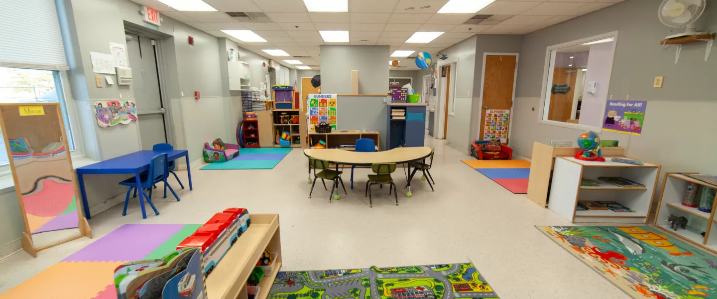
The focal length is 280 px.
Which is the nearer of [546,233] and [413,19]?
[546,233]

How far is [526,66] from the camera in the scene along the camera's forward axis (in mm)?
6957

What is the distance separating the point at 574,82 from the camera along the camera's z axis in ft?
24.0

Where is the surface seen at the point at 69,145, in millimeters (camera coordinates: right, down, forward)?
(-3990, -52, 3881)

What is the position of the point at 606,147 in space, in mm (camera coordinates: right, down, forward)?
(3587, -25, 4070)

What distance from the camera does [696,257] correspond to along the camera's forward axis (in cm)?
290

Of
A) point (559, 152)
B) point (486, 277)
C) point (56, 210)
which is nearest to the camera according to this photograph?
point (486, 277)

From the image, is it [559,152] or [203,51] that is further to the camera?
[203,51]

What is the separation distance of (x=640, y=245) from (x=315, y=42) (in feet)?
25.1

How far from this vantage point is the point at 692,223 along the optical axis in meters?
3.45

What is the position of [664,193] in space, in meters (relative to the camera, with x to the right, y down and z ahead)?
(3.78, 0.54, 3.47)

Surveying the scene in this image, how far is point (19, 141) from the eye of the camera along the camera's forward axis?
9.43ft

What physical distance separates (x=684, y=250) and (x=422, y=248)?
2782mm

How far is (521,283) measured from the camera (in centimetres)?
254

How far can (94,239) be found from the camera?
3.29m

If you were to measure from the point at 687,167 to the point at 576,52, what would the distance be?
479 cm

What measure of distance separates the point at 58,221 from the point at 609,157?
7129mm

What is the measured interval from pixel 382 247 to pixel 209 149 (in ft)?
18.0

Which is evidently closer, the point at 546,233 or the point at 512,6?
the point at 546,233

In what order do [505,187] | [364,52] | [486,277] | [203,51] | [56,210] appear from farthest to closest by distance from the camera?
[364,52] > [203,51] > [505,187] > [56,210] > [486,277]

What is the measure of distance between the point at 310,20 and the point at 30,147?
175 inches

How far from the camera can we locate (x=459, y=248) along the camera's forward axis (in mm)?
3102

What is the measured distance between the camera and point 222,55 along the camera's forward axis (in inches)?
297
